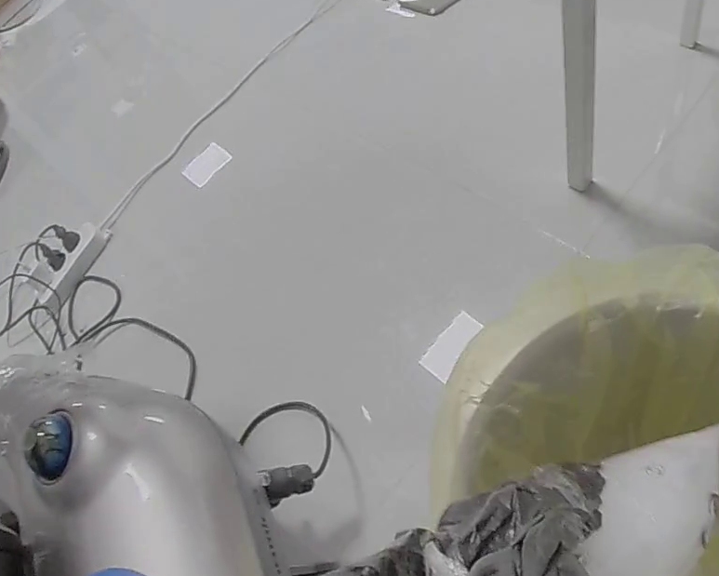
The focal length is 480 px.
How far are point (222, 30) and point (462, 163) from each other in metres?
0.84

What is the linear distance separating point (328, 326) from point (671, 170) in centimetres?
47.4

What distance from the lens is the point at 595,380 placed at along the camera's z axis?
24.3cm

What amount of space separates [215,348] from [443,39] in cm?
63.5

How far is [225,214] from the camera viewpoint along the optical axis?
2.545 ft

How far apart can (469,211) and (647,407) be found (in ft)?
1.25

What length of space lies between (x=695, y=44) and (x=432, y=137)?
1.523ft

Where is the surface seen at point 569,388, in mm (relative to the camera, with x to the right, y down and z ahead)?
(113, 56, 244)

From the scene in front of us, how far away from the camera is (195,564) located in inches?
10.34

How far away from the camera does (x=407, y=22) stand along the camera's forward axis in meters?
0.88

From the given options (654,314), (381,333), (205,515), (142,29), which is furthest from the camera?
(142,29)

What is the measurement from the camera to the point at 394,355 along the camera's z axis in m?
0.54

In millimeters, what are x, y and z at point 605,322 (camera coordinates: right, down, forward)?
(128, 18, 231)

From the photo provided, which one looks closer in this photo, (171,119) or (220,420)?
(220,420)

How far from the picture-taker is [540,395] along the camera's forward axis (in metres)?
0.24

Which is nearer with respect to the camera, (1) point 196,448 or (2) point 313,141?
(1) point 196,448

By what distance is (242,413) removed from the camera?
23.18 inches

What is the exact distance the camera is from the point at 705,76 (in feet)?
1.86

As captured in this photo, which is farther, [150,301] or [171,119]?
[171,119]

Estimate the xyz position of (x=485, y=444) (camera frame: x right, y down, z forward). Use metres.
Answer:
(0.060, 0.079, 0.229)

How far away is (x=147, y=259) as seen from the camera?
0.80m

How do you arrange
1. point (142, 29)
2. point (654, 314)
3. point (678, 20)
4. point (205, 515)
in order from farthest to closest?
point (142, 29)
point (678, 20)
point (205, 515)
point (654, 314)

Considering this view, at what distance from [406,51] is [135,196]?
22.00 inches
